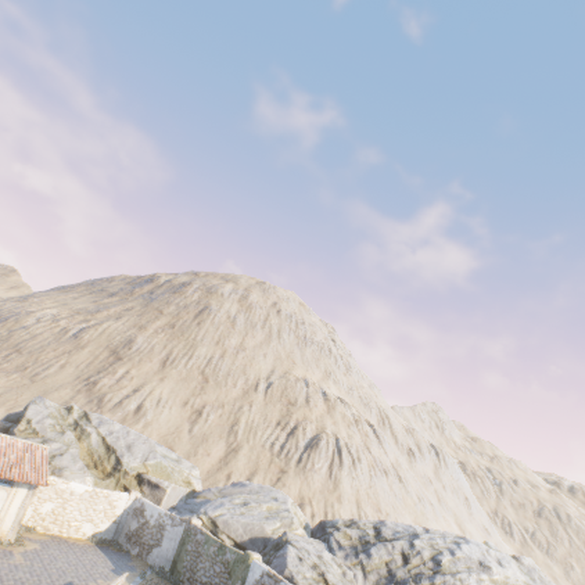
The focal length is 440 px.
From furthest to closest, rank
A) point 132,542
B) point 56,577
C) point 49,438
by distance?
point 49,438 → point 132,542 → point 56,577

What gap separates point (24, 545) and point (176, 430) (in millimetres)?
32192

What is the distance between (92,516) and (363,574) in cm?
1670

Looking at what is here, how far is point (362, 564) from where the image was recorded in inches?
882

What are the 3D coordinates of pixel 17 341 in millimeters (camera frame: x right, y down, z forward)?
(-39801, 7818, 65994)

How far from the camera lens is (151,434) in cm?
5117

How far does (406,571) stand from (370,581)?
2.17 m

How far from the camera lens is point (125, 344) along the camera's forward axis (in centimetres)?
6834

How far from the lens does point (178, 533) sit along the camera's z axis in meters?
24.5

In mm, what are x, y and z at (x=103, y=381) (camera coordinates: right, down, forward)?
(-24391, 12109, 57685)

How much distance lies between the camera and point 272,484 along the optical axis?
47712 mm

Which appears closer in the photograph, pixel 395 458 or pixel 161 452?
pixel 161 452

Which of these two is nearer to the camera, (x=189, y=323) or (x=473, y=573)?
(x=473, y=573)

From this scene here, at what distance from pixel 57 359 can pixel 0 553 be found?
46528 millimetres

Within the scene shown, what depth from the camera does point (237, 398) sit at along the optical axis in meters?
63.7

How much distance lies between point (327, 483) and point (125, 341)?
38.2m

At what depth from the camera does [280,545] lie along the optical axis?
2276 cm

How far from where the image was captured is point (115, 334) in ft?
235

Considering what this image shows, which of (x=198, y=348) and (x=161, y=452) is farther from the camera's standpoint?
(x=198, y=348)

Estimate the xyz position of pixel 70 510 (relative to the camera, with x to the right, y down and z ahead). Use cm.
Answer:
(-1319, 1317, 2564)

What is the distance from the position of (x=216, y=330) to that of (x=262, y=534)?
56036mm

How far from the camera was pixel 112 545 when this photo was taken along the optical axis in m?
26.2

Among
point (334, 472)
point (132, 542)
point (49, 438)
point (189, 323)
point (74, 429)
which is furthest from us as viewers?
point (189, 323)
